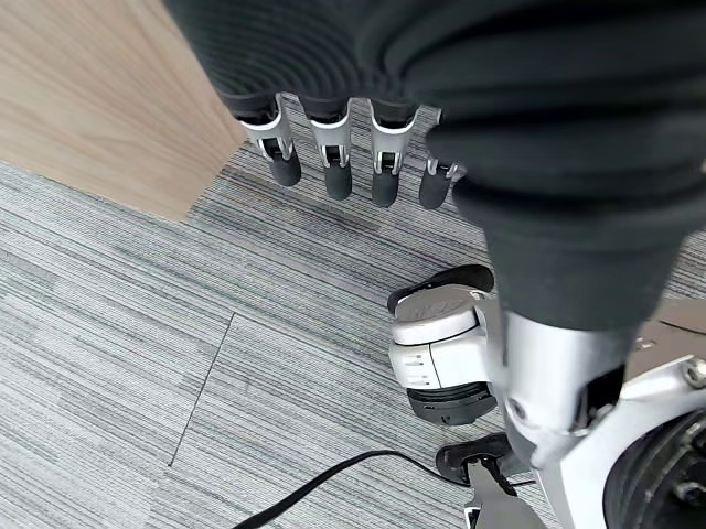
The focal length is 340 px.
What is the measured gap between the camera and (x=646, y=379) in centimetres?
11.6

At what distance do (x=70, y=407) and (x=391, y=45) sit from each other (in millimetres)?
813

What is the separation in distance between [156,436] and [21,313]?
348mm

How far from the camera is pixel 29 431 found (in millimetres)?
626

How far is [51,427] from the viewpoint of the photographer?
0.622m

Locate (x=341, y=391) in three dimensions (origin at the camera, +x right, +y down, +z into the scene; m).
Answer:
(-0.032, 0.181, 0.577)

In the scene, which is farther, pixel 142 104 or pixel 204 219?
pixel 204 219

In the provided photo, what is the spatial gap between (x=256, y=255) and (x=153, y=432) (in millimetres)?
356

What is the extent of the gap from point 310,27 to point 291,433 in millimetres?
608

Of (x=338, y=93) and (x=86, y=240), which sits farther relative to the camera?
(x=86, y=240)

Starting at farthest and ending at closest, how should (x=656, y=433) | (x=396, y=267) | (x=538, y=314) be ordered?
(x=396, y=267) → (x=656, y=433) → (x=538, y=314)

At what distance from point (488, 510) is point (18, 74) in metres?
0.620

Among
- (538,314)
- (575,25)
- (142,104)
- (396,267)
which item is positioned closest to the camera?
(575,25)

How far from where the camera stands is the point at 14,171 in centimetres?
65.7

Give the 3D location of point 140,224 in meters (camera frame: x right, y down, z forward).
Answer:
(-0.396, -0.107, 0.626)

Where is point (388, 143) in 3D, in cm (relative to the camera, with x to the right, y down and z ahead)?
(1.3, -6.2, 15.2)

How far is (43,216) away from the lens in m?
0.646

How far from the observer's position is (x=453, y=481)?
0.549m

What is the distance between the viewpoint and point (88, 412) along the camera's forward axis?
61.6 centimetres

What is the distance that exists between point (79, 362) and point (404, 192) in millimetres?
650

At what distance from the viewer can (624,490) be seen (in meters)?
0.119

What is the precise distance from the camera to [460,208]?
6.5 centimetres

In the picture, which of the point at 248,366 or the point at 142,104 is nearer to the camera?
the point at 142,104
